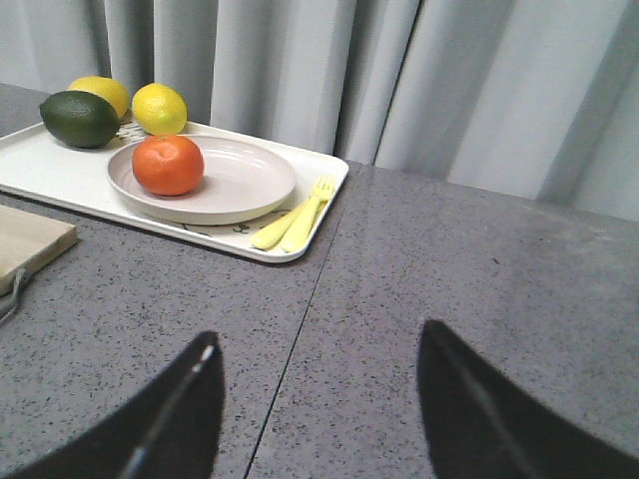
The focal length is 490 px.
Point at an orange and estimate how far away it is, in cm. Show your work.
Location: (167, 160)
Opposite edges: (168, 135), (168, 195)
Size in the image = 195 - 135 = 60 px
Real size: about 6.4 cm
Distance = focal length * real size / size in the image = 490 * 6.4 / 60 = 52.3 cm
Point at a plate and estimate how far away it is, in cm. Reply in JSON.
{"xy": [247, 182], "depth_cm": 58.6}
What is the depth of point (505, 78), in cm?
60.2
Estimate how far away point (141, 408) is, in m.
0.080
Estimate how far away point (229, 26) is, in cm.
63.5
